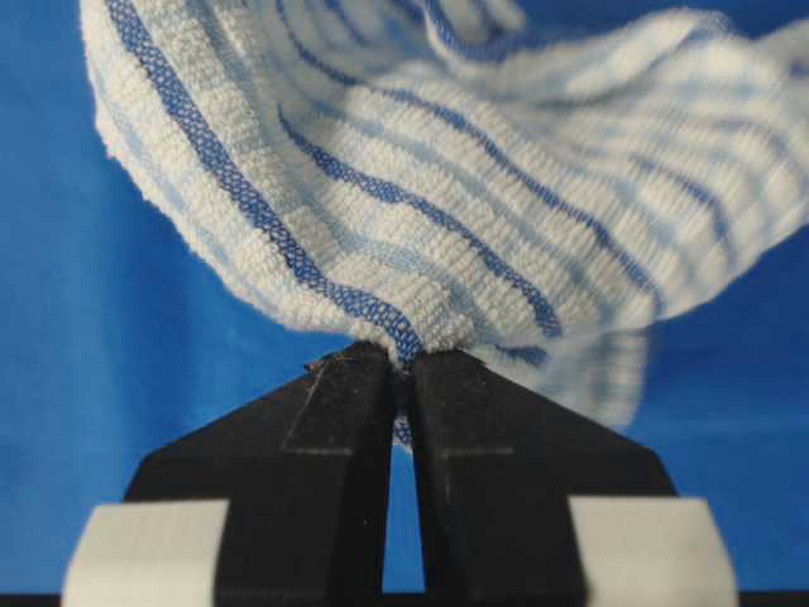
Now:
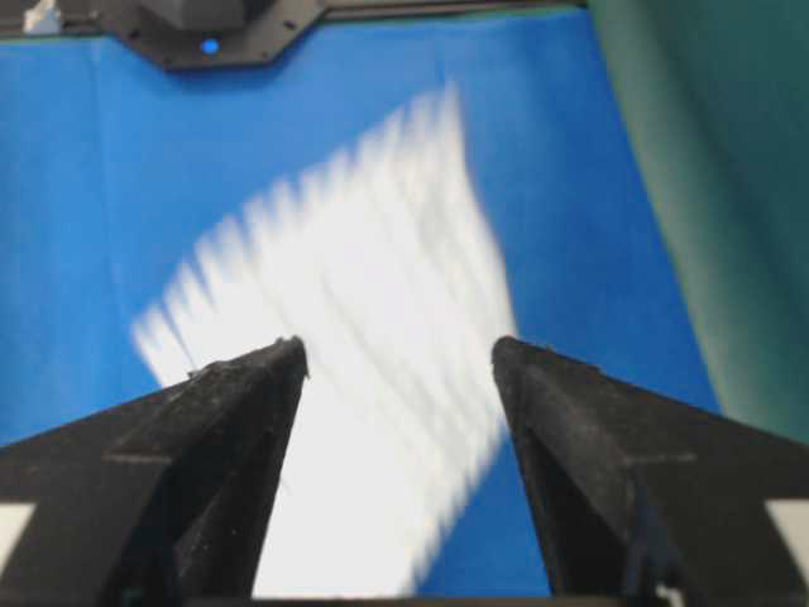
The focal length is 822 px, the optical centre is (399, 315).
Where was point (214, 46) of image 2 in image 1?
out of view
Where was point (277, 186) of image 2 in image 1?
out of view
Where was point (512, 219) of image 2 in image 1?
out of view
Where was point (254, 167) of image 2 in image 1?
out of view
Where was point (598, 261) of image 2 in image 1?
out of view
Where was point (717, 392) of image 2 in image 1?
out of view
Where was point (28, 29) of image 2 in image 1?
out of view
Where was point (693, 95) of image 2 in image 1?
out of view
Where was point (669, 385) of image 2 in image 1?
out of view
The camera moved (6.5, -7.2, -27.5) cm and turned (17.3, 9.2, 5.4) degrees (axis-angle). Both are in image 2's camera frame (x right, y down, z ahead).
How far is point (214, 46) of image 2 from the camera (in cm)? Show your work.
In image 1: out of view, so can't triangulate
Depth ≈ 62.6 cm
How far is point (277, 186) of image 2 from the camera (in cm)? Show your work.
In image 1: out of view, so can't triangulate
Depth ≈ 59.8 cm
